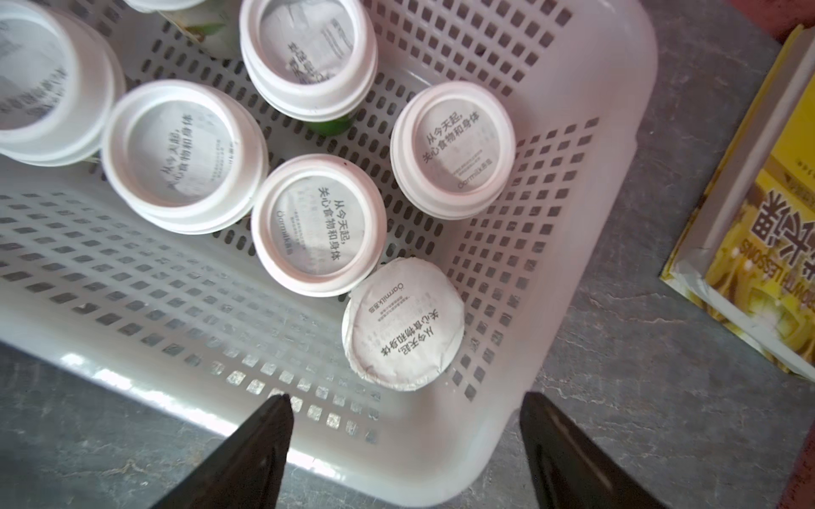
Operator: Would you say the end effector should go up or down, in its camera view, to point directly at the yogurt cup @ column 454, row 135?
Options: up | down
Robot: up
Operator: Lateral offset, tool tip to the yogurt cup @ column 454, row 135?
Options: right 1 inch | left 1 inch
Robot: right 1 inch
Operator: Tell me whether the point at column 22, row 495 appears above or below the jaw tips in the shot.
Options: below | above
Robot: below
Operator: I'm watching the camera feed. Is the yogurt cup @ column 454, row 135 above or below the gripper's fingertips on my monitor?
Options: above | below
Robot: above
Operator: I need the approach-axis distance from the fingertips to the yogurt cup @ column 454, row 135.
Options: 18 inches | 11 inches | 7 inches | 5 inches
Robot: 5 inches
